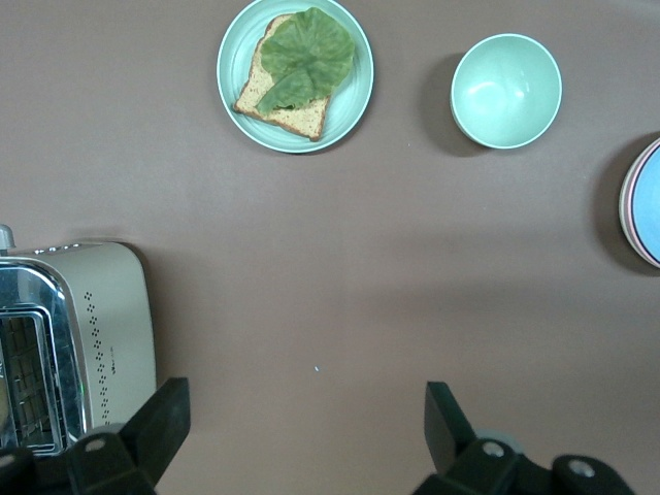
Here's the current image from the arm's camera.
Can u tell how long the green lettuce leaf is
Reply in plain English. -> Along its longest axis, the green lettuce leaf measures 14.6 cm.
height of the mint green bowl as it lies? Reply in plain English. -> As it sits, the mint green bowl is 5.1 cm tall.
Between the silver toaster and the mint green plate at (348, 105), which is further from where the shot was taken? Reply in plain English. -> When the mint green plate at (348, 105) and the silver toaster are compared by camera distance, the farther is the mint green plate.
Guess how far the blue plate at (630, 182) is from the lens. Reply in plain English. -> The camera sees the blue plate at (630, 182) at a depth of 51.5 cm.
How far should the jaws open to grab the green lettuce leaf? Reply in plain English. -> To fit around the green lettuce leaf, the fingers should spread 9.9 cm.
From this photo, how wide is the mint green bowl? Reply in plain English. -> The mint green bowl is roughly 12.9 cm across.
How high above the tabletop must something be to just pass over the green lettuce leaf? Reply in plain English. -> Measured up from the tabletop, the highest point of the green lettuce leaf is at 4.0 cm.
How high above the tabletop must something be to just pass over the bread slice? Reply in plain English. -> Measured up from the tabletop, the highest point of the bread slice is at 2.4 cm.
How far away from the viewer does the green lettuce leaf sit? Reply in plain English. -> From where the picture was taken, the green lettuce leaf is about 49.8 cm away.
